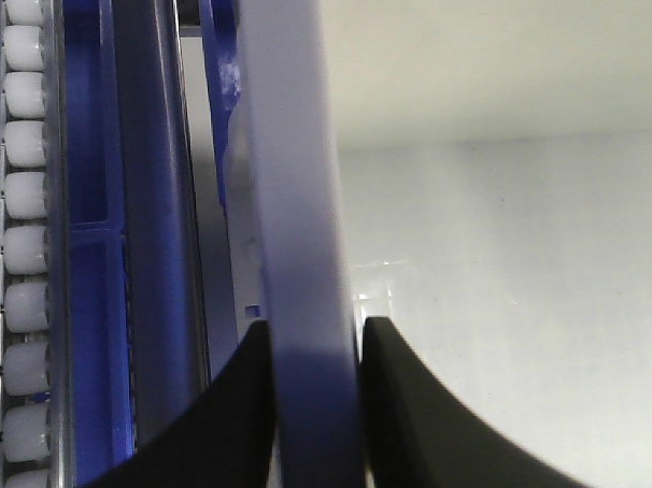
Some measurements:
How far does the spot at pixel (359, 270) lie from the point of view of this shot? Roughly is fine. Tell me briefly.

The spot at pixel (359, 270) sits about 30 centimeters away.

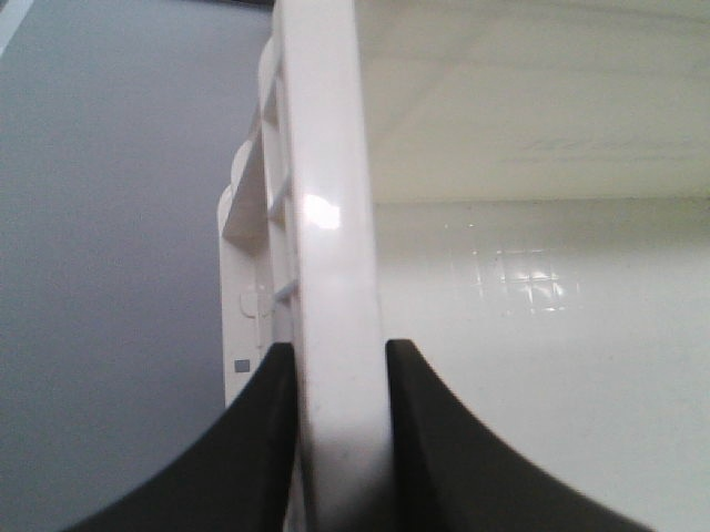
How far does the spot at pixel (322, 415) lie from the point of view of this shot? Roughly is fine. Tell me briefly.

The spot at pixel (322, 415) sits about 9 centimeters away.

